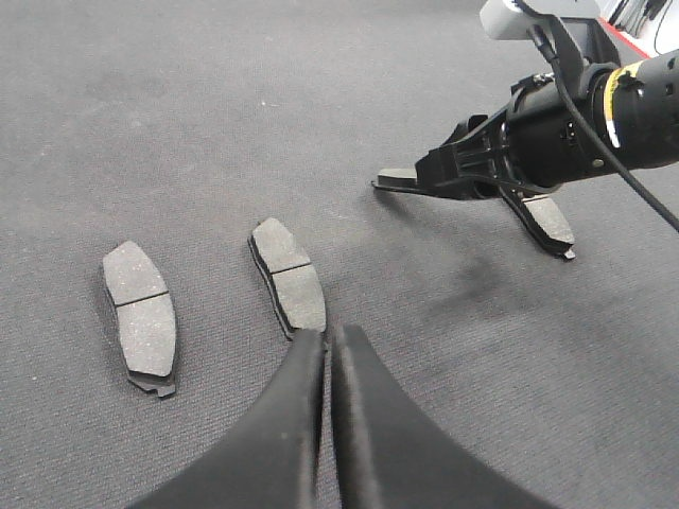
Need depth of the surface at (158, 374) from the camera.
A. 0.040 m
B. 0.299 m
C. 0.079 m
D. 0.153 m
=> B. 0.299 m
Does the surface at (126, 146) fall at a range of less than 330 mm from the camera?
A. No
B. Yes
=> A. No
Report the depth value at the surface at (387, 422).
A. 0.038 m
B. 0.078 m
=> B. 0.078 m
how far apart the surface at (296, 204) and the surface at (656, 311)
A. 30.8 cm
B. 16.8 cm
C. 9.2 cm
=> A. 30.8 cm
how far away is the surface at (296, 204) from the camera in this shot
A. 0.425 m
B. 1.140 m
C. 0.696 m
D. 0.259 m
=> A. 0.425 m
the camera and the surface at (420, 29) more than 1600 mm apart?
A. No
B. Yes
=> A. No
